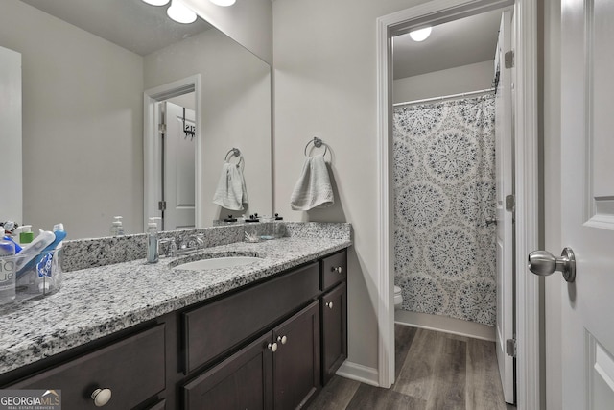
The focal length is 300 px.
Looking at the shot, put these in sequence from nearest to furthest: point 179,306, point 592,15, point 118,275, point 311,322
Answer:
point 592,15 < point 179,306 < point 118,275 < point 311,322

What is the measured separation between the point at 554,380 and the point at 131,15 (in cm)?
239

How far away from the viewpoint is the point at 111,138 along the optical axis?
3.87ft

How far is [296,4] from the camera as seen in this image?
2047 mm

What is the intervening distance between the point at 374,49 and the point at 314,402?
2.01m

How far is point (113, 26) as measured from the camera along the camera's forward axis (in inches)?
47.0

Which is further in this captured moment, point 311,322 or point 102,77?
point 311,322

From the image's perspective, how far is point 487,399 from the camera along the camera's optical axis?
5.29 ft

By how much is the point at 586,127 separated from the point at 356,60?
154cm

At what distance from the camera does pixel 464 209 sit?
2447 millimetres

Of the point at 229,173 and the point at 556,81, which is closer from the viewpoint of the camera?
the point at 556,81

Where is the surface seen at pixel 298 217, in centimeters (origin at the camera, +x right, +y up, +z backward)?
(-6, -9, -204)

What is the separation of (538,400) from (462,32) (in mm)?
2407

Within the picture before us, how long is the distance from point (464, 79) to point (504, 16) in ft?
4.38

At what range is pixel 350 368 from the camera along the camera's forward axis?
183 cm

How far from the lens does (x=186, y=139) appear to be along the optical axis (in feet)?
5.07

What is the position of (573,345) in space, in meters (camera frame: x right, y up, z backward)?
(0.48, -0.25, -0.54)

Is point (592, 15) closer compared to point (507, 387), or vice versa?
point (592, 15)

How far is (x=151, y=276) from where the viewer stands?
0.94 meters

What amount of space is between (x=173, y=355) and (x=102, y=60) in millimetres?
1098

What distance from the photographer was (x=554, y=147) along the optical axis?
1273 mm

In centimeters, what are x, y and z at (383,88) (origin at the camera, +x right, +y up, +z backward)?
(44, 67, -172)

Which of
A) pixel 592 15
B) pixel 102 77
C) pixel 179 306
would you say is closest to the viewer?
pixel 592 15
